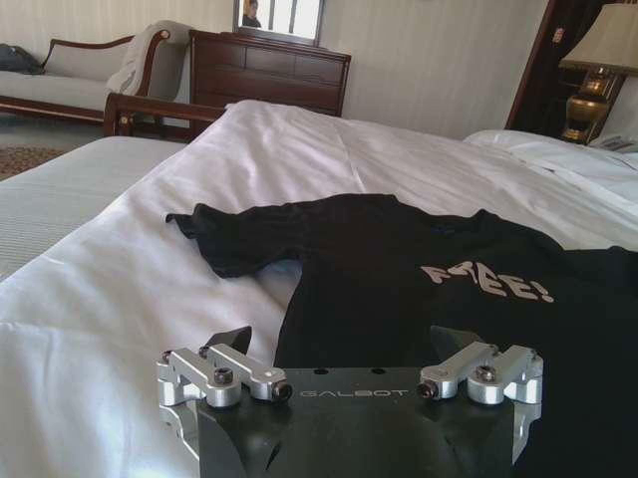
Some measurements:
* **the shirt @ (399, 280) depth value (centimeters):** 43.7
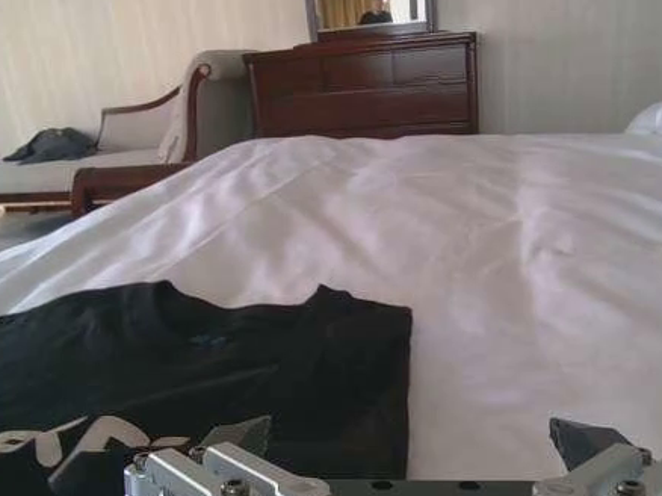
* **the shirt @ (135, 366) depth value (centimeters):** 46.9
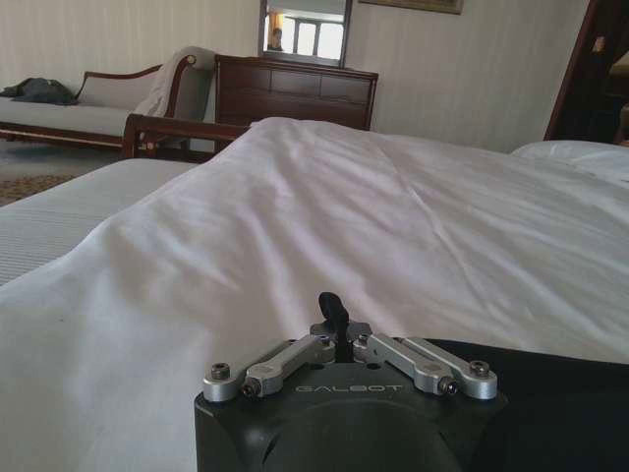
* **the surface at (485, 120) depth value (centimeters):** 331.3
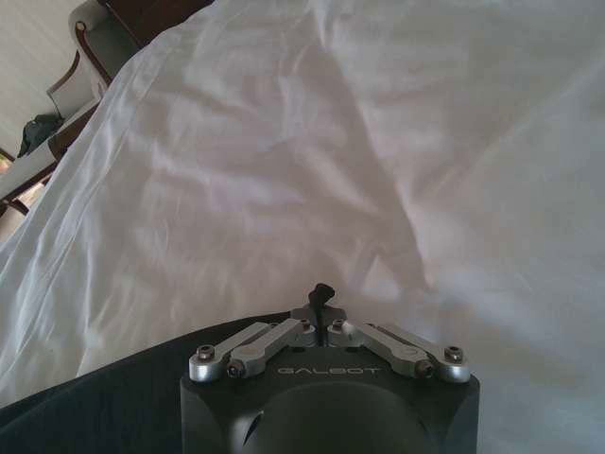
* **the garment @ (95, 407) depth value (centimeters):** 24.0
